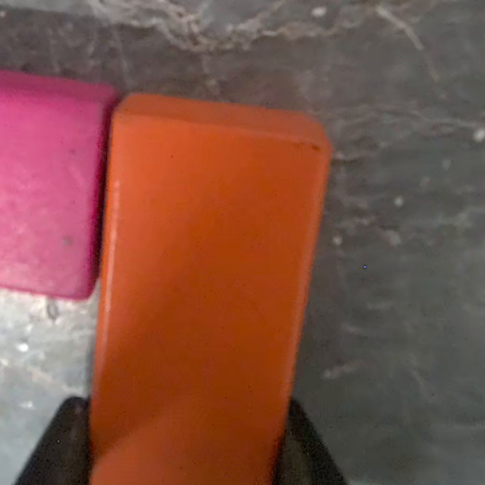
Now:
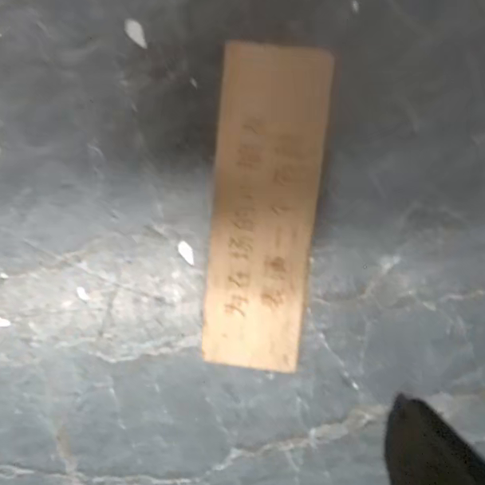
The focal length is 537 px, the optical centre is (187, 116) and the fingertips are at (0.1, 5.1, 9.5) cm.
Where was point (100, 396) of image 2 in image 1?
out of view
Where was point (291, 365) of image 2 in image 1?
out of view
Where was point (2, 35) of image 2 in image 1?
[353, 372]
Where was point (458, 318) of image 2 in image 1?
out of view
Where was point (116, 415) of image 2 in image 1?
out of view
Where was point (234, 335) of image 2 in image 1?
out of view
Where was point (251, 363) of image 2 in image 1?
out of view
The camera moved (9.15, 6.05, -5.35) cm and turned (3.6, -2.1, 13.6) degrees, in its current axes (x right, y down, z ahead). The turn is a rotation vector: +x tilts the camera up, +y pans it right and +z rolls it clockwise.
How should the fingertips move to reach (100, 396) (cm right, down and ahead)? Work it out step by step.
Same point in image 1: out of view, so can't triangulate
Depth by eye ≈ 16.1 cm
Right of the camera ≈ -2.6 cm
Down from the camera ≈ 7.8 cm
From the fingertips = (right, down, depth) - fingertips = (-2.6, 7.8, 16.1) - (0.1, 5.1, 9.5) = (-2.7, 2.7, 6.6) cm
Is that point where the fingertips would close? no
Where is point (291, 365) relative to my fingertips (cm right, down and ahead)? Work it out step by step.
Same point in image 1: out of view, so can't triangulate
Depth by eye ≈ 13.8 cm
Right of the camera ≈ 2.7 cm
Down from the camera ≈ 6.0 cm
From the fingertips = (right, down, depth) - fingertips = (2.7, 6.0, 13.8) - (0.1, 5.1, 9.5) = (2.6, 0.9, 4.3) cm
Is that point where the fingertips would close? no
